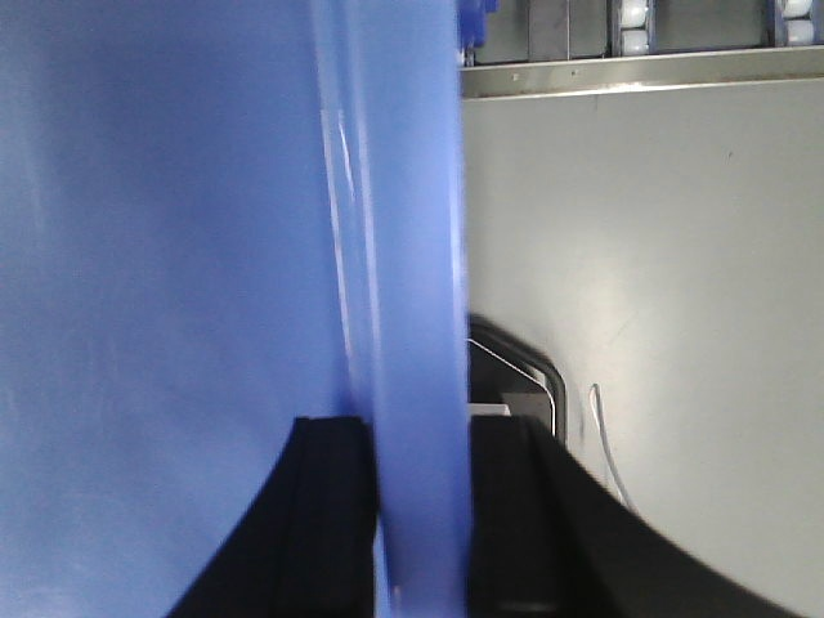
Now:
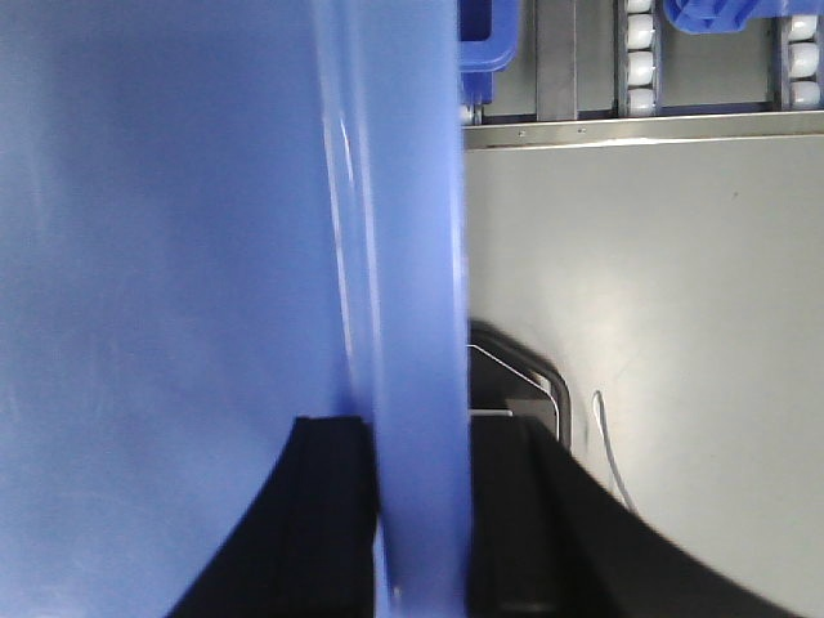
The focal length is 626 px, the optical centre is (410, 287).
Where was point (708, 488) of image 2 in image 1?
[704, 479]
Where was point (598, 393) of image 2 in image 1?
[594, 386]
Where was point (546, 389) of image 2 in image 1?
[542, 382]
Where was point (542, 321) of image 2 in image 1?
[539, 313]
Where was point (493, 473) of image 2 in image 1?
on the gripper
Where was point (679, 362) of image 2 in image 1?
[675, 354]
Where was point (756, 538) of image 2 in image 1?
[751, 529]
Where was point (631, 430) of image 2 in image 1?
[627, 422]
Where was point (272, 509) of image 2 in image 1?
on the gripper
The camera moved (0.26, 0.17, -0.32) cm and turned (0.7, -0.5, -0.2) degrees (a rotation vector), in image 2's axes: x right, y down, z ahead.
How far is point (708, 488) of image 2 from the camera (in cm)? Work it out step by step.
In image 1: (704, 479)
Lens distortion: small
Corrected for the turn = (704, 479) rotated by (-0.7, 0.5, 0.2) degrees = (711, 489)
Parallax in x = 711 - 708 = 3 px, too small to triangulate
Depth by eye ≈ 98.9 cm
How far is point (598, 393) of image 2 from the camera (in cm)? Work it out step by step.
In image 1: (594, 386)
Lens distortion: small
Corrected for the turn = (594, 386) rotated by (-0.7, 0.5, 0.2) degrees = (600, 395)
Parallax in x = 600 - 598 = 2 px, too small to triangulate
Depth by eye ≈ 98.4 cm
